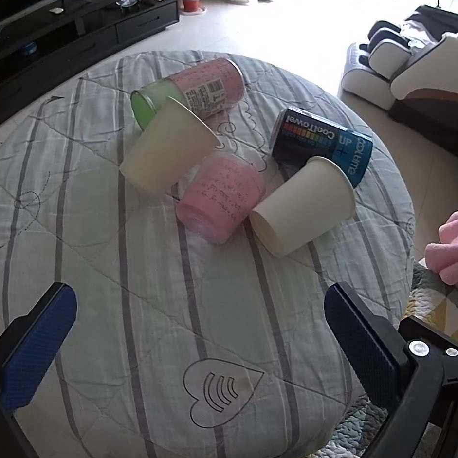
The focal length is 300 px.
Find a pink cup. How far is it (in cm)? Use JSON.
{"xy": [222, 197], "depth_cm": 26.2}
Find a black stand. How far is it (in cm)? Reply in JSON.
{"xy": [100, 33], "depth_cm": 152.9}
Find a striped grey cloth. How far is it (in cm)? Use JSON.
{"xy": [117, 316], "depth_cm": 25.0}
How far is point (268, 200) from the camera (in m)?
0.268
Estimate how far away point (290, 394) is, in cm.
21.2
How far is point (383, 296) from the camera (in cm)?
26.0
